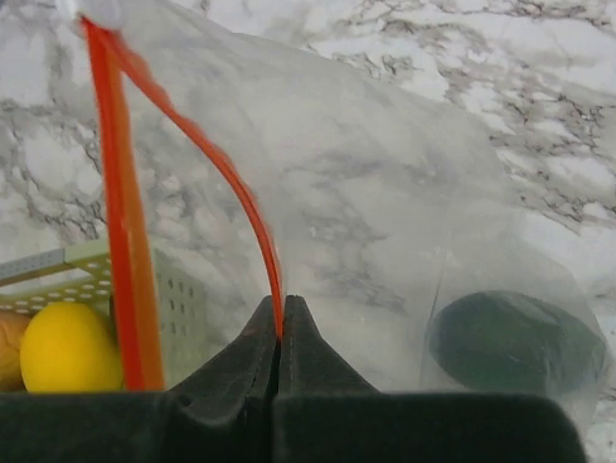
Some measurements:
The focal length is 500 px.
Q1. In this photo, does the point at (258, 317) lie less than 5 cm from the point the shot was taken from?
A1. no

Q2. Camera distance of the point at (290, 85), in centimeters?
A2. 41.1 cm

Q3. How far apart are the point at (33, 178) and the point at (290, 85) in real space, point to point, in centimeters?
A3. 25.5 cm

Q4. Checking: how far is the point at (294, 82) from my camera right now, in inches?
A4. 16.1 in

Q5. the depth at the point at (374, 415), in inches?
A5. 1.3 in

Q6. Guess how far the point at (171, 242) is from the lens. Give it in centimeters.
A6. 39.4 cm

